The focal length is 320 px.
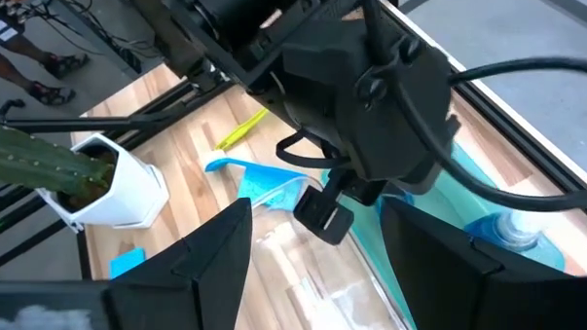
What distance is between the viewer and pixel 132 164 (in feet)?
1.692

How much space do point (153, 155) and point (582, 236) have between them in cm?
71.9

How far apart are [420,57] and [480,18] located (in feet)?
5.922

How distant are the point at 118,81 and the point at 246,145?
1.879 metres

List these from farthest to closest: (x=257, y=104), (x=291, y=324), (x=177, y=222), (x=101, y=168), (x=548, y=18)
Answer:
(x=548, y=18)
(x=257, y=104)
(x=177, y=222)
(x=101, y=168)
(x=291, y=324)

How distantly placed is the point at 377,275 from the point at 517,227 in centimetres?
21.2

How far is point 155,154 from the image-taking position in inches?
25.90

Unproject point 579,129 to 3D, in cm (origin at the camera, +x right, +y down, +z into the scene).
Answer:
(112.6, -13.8, 122.8)

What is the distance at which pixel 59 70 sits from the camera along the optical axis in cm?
219.0

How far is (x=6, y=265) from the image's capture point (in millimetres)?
1778

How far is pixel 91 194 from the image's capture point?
1.616 ft

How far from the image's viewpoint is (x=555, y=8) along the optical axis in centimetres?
147.1

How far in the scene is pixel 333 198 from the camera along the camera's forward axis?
0.263 m

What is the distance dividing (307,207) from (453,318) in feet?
0.688

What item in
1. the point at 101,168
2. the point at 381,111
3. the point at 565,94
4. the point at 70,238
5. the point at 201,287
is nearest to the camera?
the point at 201,287

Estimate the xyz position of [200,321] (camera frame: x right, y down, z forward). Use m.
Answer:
(-0.018, 0.030, 0.061)

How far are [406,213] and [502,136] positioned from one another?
0.486 metres

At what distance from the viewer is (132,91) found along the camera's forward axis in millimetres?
751

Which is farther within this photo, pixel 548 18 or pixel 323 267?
pixel 548 18

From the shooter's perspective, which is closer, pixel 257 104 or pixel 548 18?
pixel 257 104

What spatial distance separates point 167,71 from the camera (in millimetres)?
741

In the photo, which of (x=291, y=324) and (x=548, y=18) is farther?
(x=548, y=18)

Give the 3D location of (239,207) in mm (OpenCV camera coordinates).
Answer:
(-16, 13, 96)
